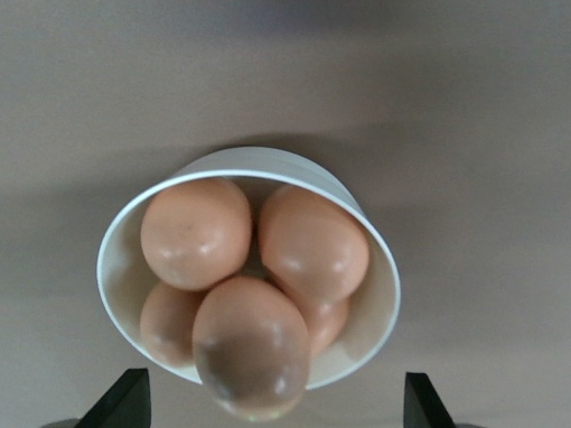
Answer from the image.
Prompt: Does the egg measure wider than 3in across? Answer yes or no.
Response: no

